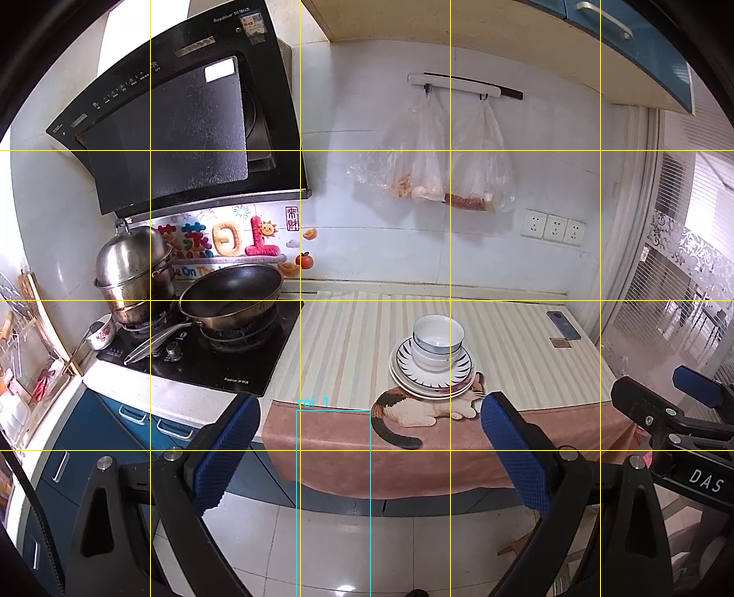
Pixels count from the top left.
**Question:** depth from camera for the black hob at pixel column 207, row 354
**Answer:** Maybe 68.2 cm.

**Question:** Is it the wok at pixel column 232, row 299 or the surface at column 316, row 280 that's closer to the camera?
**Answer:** The wok at pixel column 232, row 299, I think.

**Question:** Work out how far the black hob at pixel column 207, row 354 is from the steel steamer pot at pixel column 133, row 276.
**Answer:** Roughly 33.2 cm.

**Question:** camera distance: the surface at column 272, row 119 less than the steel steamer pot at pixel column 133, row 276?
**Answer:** yep

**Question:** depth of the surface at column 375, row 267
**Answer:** Roughly 91.5 cm.

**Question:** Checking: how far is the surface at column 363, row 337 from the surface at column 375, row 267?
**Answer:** It's about 26.4 cm.

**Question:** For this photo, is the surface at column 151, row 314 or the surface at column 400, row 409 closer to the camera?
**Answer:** The surface at column 400, row 409, I think.

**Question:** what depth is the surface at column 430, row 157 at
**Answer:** Its depth is about 62.0 cm.

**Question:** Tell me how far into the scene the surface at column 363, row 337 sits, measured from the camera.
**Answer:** Estimated at 76.8 cm.

